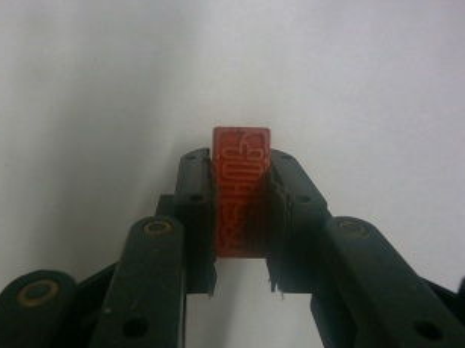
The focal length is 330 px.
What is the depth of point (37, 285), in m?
0.060
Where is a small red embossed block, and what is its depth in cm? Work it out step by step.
Pixel: (241, 142)
Endpoints: (241, 127), (241, 256)
Apparent span = 256 − 127 = 129 px
True span ≈ 3.6 cm
Distance = focal length × true span / apparent span = 330 × 3.6 / 129 = 9.2 cm
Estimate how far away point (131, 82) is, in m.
0.130
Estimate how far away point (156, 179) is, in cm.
13.0
